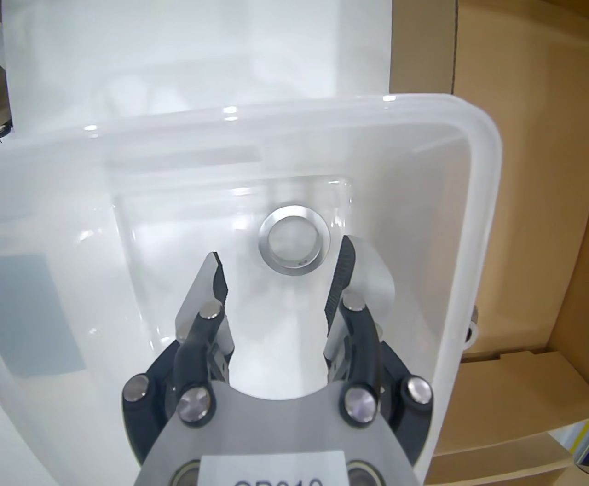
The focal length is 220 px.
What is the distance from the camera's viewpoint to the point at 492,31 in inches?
5.19

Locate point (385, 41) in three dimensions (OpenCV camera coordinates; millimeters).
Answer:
(61, -128, 134)

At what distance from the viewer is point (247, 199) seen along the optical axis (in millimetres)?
156

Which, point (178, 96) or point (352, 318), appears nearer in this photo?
point (352, 318)

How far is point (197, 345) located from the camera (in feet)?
0.234

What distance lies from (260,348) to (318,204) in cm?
13.2

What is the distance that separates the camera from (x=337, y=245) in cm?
16.9

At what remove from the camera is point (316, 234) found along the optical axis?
0.540ft

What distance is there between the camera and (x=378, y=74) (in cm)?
13.9

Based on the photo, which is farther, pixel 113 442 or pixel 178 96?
pixel 113 442

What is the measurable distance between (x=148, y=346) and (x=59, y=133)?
17.3cm

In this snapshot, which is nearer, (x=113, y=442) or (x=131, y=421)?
(x=131, y=421)

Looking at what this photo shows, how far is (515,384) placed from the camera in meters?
0.178

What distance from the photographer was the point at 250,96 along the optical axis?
0.455 ft

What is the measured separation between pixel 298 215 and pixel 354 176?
0.158 ft

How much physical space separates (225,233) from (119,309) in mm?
109

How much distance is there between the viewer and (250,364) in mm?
195

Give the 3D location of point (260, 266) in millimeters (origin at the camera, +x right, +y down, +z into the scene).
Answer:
(-24, 22, 168)

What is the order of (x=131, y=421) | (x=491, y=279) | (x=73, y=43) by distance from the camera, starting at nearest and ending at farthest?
1. (x=131, y=421)
2. (x=73, y=43)
3. (x=491, y=279)

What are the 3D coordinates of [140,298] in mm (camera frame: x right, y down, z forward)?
(-120, 47, 171)

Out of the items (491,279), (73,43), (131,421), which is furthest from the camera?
(491,279)

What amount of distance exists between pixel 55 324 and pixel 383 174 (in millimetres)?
283

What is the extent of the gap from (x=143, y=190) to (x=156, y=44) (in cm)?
9.2
